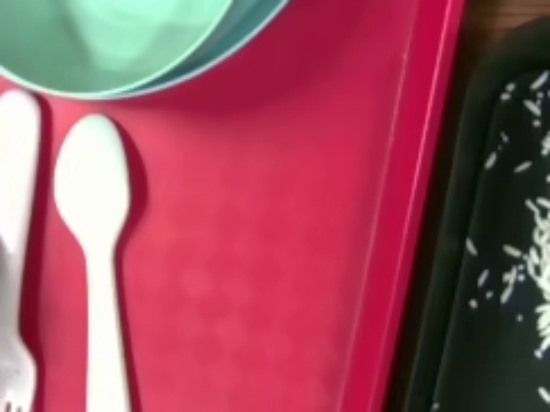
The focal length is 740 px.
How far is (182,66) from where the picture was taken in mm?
258

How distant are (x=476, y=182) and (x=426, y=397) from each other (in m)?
0.079

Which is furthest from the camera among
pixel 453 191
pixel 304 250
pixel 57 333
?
pixel 57 333

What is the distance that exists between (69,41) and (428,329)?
6.85 inches

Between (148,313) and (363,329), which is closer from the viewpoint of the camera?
(363,329)

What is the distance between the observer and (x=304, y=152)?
0.278m

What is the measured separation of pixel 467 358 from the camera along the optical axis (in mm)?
268

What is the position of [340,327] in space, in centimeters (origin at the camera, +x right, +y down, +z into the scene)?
(2.4, 4.6, 27.8)

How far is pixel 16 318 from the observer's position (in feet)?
0.990

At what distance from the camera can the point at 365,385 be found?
10.41 inches

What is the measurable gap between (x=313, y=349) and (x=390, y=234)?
0.175ft

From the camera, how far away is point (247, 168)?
0.928 feet

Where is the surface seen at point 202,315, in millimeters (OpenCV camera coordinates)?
(-29, 44, 289)

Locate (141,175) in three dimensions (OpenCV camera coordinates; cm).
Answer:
(-5.4, -1.2, 29.2)

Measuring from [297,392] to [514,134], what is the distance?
0.398 feet

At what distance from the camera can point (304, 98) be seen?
0.277 m

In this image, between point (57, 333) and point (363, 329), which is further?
point (57, 333)

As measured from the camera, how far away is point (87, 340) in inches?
11.83

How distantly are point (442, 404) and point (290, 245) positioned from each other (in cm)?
7.9

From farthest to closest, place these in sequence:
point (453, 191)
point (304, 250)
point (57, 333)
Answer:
point (57, 333)
point (304, 250)
point (453, 191)

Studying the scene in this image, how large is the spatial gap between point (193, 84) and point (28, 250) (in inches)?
3.95

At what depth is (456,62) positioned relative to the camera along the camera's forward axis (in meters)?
0.263

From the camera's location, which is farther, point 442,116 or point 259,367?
point 259,367
